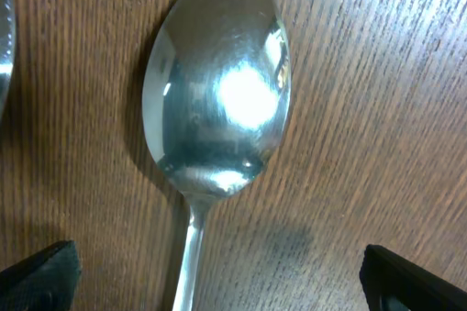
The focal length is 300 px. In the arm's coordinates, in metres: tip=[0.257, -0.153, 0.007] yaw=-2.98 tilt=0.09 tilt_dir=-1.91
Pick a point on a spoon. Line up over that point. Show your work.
Spoon: pixel (216, 84)
Spot straight below the gripper: (215, 224)
Offset right in the image ~ 0.001 m
Offset up in the image ~ 0.054 m
Image right, in the arm's axes = (cos(yaw), sin(yaw)) = (cos(-2.98), sin(-2.98)) = (-0.987, -0.161)
Image up, in the arm's axes = (-sin(yaw), cos(yaw)) = (0.161, -0.987)
Move = offset right * image right + offset up * image up = 0.001 * (-0.987, -0.161) + 0.054 * (0.161, -0.987) = (0.008, -0.053) m
New position = tip + move = (0.257, -0.153) + (0.008, -0.053) = (0.265, -0.206) m
Distance to move = sqrt(0.008**2 + (-0.053)**2) = 0.054 m
Lined up already (within 0.02 m)? 0.054 >= 0.02, so no
